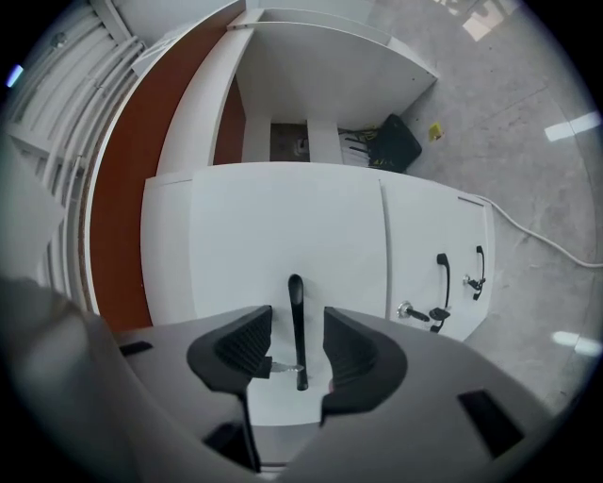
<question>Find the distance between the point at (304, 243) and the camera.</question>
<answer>11.1 cm</answer>
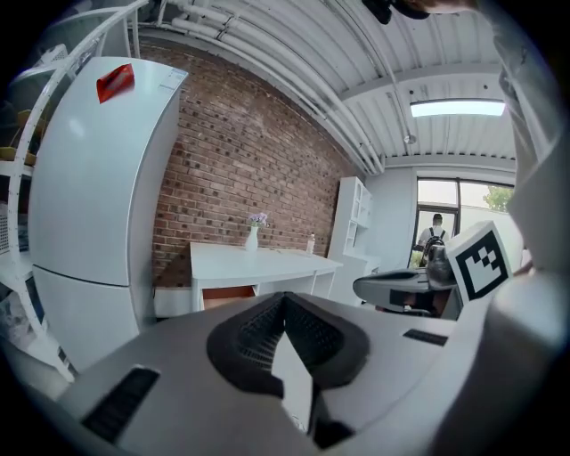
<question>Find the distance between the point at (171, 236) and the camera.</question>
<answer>81.0 cm</answer>
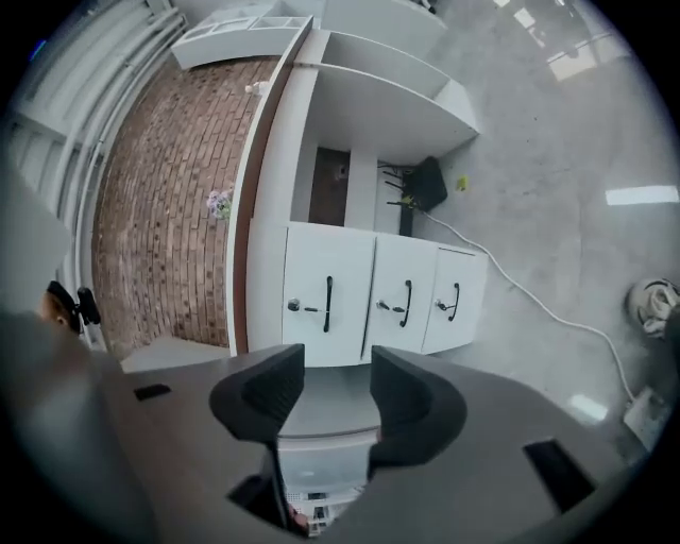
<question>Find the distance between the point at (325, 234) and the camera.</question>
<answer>31.1 cm</answer>
